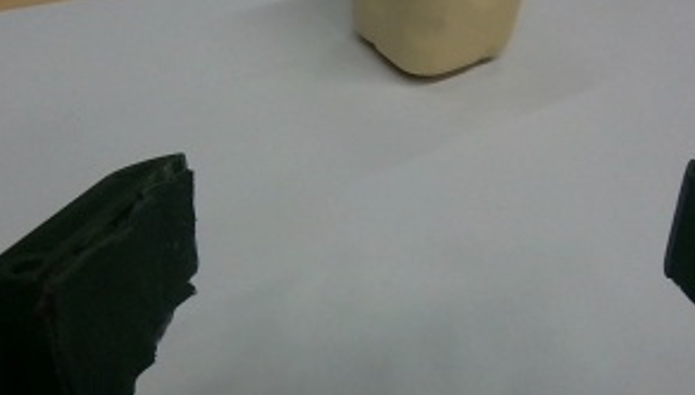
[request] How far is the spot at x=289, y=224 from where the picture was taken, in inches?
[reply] 8.8 inches.
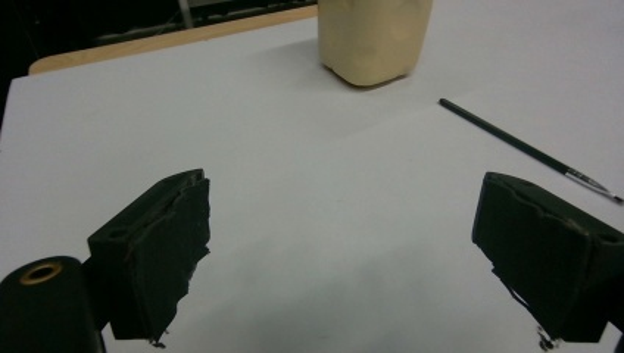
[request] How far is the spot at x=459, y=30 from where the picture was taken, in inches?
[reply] 15.9 inches.
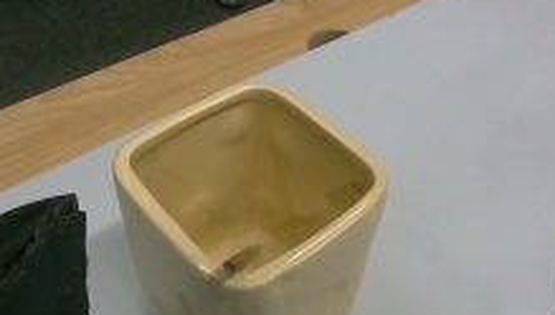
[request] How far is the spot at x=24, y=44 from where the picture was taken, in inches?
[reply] 56.5 inches.
